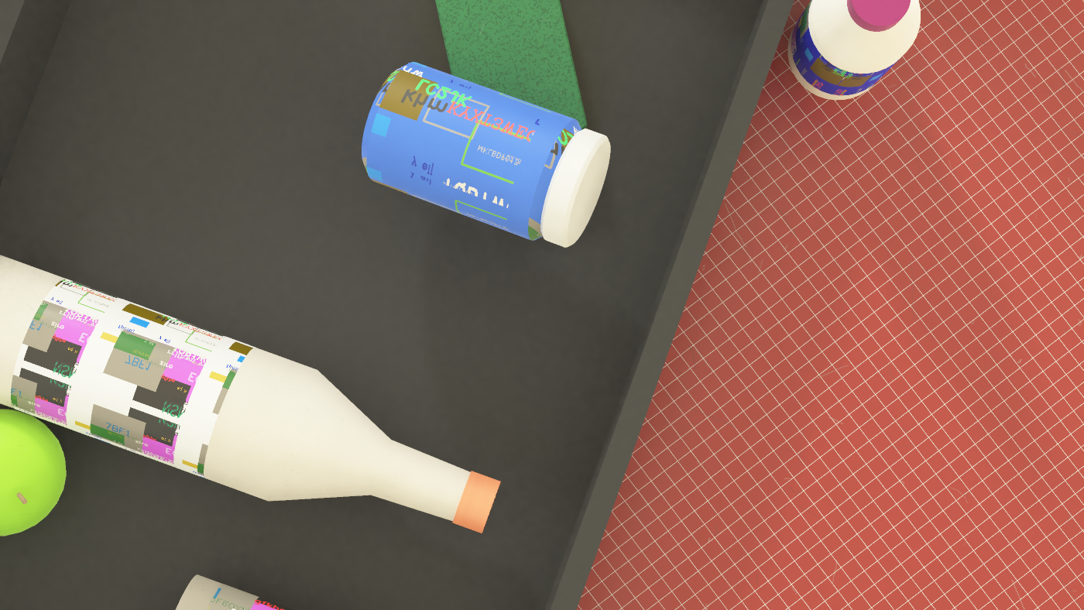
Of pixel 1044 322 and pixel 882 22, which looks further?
pixel 1044 322

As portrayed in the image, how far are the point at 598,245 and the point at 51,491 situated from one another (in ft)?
1.085

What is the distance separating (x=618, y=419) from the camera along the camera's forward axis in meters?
0.945

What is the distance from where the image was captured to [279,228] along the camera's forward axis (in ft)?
3.346

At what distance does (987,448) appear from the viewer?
101.6cm

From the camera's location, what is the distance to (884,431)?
40.03 inches

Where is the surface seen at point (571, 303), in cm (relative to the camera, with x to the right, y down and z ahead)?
(1.7, -0.1, 101.8)

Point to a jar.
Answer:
(485, 154)

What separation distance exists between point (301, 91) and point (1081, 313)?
0.464m

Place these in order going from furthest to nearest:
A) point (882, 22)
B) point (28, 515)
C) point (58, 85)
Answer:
point (58, 85) → point (28, 515) → point (882, 22)

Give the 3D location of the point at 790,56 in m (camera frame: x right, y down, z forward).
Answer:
(0.142, -0.142, 1.021)

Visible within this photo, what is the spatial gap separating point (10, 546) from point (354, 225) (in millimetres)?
265

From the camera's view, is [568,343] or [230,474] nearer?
[230,474]

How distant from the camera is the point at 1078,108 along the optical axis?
3.377 ft

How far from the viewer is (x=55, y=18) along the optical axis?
1.013m

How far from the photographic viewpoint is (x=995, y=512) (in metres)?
1.014

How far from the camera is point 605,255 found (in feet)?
3.345

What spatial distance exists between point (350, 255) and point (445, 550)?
0.576ft
